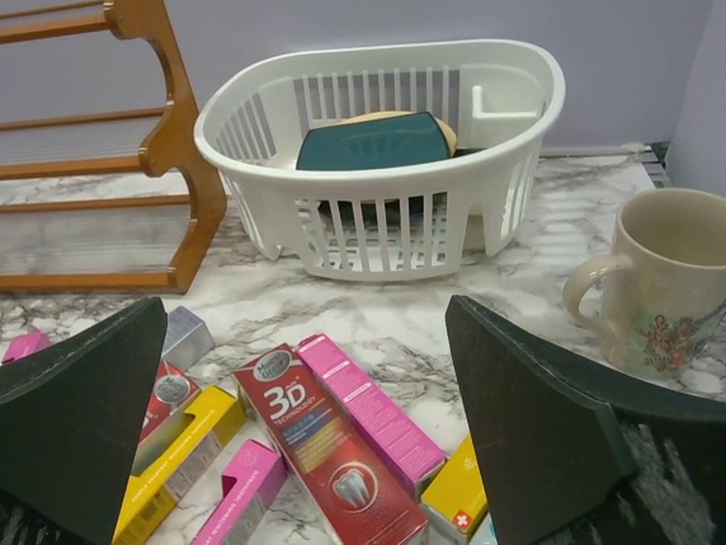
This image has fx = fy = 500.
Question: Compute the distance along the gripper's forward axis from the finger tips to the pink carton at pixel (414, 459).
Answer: 3.0 centimeters.

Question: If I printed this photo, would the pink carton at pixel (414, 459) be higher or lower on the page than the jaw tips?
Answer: Lower.

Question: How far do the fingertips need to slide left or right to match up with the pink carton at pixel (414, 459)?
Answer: Right by 7.2 centimeters.

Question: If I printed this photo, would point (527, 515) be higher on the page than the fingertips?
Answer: No.

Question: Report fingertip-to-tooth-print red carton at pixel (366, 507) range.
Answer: 24.4 centimeters.

